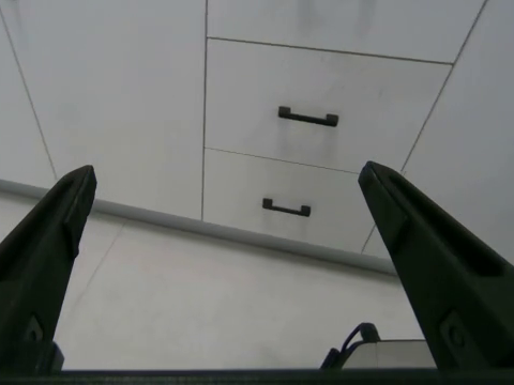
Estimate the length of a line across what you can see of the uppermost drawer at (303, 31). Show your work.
True span ≈ 36.9 cm
Edge pixels: (209, 31), (465, 31)
Span in pixels = 465 - 209 = 256 px
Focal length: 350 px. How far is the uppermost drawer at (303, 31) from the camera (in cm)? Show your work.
Depth = focal length · true span / span in pixels = 350 · 36.9 / 256 = 50.4 cm
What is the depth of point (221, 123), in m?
0.674
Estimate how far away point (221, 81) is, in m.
0.622
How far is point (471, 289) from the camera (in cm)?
7.9
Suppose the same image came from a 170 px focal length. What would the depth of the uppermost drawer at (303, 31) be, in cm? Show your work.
Depth = focal length · true span / span in pixels = 170 · 36.9 / 256 = 24.5 cm
